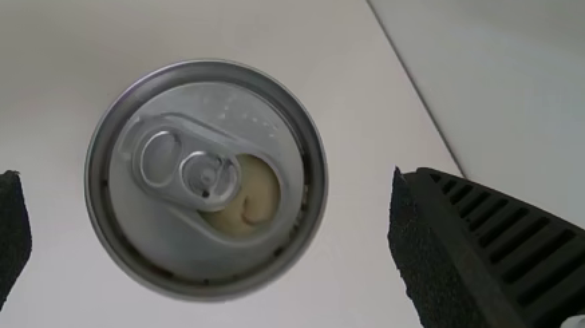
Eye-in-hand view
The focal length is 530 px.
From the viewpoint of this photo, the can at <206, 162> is 26.5 cm away.
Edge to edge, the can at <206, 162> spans 12.1 cm.
